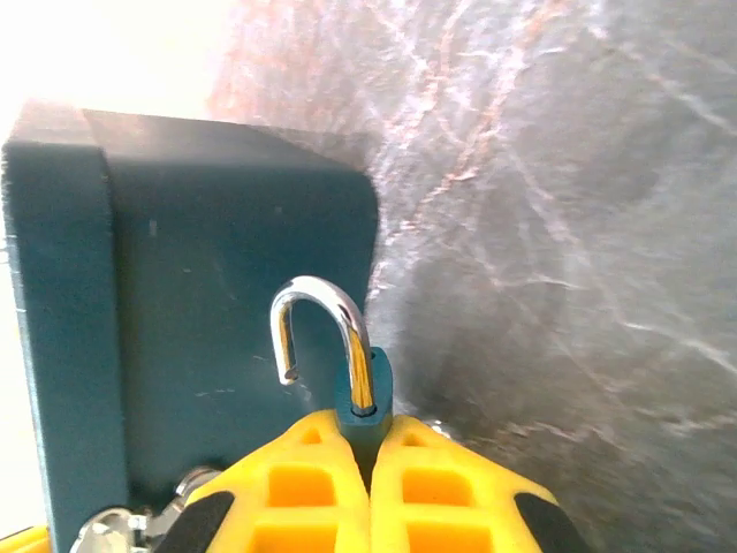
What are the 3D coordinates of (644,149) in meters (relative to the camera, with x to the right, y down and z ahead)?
(0.037, -0.017, 0.061)

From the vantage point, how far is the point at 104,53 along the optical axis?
0.405 metres

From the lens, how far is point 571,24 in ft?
0.222

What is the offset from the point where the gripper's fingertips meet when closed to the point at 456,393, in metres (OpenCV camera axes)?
(0.017, -0.010, 0.002)

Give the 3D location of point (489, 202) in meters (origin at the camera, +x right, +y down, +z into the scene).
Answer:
(0.022, -0.013, 0.084)

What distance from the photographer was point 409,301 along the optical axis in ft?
0.348

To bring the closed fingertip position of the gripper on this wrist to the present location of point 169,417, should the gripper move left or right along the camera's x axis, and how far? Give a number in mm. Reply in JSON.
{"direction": "left", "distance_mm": 45}

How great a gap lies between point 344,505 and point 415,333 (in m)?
0.049

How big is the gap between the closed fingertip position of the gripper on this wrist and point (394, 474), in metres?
0.025

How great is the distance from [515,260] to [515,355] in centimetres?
1.7

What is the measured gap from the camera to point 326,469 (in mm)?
71

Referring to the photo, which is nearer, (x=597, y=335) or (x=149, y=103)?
(x=597, y=335)

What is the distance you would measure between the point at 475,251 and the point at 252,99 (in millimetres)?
130

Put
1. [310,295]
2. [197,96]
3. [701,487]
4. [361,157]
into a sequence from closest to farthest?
1. [701,487]
2. [310,295]
3. [361,157]
4. [197,96]

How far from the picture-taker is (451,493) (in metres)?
0.073

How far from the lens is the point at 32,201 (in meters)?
0.074

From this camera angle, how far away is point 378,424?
80 mm

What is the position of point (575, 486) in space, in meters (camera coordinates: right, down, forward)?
(0.033, 0.035, 0.074)

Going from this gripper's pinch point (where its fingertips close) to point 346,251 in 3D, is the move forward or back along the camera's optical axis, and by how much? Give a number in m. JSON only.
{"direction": "forward", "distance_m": 0.017}

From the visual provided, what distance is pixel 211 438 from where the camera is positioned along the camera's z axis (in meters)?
0.107

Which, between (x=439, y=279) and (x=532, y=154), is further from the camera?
(x=439, y=279)

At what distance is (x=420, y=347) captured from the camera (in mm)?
104

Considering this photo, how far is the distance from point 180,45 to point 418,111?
0.785 feet

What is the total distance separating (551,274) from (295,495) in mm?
55

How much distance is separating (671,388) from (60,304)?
0.322 feet

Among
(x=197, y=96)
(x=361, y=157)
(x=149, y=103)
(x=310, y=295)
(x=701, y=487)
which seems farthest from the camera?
(x=149, y=103)

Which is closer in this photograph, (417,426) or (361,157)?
(417,426)
